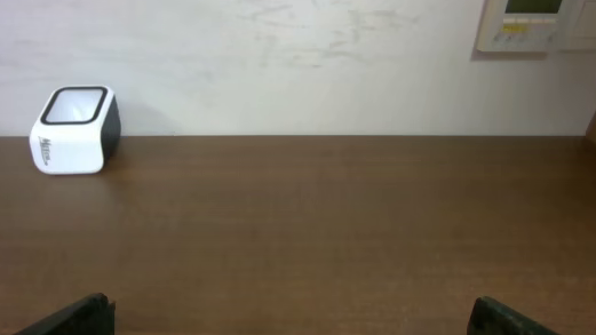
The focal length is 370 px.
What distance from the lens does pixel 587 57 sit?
62.8cm

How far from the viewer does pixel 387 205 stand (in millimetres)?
457

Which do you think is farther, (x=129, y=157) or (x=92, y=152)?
(x=129, y=157)

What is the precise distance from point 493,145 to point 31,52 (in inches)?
29.69

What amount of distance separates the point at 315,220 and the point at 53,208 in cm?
30.7

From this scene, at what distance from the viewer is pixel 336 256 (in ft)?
1.210

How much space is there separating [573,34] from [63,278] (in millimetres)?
778

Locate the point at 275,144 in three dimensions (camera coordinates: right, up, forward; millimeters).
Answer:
(-38, 37, 610)

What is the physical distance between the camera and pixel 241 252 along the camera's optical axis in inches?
14.59

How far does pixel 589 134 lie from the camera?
2.254 feet

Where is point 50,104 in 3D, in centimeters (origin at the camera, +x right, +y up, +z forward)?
(-34.6, 8.8, 51.0)

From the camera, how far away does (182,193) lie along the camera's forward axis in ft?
1.527

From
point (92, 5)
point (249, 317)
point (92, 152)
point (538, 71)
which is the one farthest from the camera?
point (538, 71)

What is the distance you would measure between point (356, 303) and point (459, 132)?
468 millimetres

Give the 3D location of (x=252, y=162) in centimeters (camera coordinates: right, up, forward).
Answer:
(-6.8, 0.6, 54.8)

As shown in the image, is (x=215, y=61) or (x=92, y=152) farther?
(x=215, y=61)

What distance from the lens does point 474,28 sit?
59.1 centimetres

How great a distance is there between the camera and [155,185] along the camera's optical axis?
480mm

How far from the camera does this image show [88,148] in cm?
48.2

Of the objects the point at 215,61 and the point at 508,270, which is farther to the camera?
the point at 215,61

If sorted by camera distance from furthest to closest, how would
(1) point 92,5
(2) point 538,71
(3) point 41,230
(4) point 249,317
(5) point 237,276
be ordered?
(2) point 538,71 > (1) point 92,5 > (3) point 41,230 > (5) point 237,276 > (4) point 249,317

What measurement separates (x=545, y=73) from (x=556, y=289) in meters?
0.439

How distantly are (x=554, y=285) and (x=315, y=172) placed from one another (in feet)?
0.986
